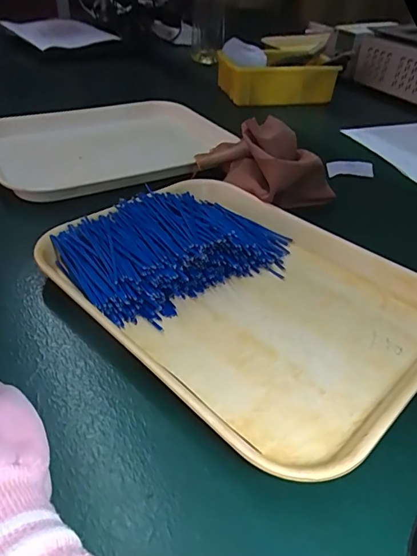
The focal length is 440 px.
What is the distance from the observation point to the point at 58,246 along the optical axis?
1.212 ft

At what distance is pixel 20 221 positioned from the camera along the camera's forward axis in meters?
0.57

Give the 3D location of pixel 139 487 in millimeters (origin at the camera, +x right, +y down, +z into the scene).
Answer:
(-37, 112, 234)

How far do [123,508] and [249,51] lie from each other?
730mm

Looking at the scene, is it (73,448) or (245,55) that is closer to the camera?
(73,448)

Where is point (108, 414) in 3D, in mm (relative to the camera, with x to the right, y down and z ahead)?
(-61, 84, 268)

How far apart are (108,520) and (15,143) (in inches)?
20.17

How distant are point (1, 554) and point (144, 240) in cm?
24.0

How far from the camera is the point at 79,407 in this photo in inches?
10.65

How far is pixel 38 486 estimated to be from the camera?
186 mm

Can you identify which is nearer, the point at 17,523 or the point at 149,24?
the point at 17,523

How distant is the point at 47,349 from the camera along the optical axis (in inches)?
11.98

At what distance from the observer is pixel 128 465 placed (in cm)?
24.4

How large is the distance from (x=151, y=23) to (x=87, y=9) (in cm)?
17.6

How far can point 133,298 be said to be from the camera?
0.33 m

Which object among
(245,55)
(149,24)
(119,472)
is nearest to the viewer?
(119,472)

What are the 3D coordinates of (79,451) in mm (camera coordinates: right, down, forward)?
(-73, 99, 249)

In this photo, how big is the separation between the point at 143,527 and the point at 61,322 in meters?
0.16

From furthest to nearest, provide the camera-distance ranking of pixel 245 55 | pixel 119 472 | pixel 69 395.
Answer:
1. pixel 245 55
2. pixel 69 395
3. pixel 119 472

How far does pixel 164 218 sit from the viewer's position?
0.36 m

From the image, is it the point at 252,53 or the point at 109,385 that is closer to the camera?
the point at 109,385

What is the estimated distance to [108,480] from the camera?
0.24 metres

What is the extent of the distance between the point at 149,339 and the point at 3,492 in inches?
6.25
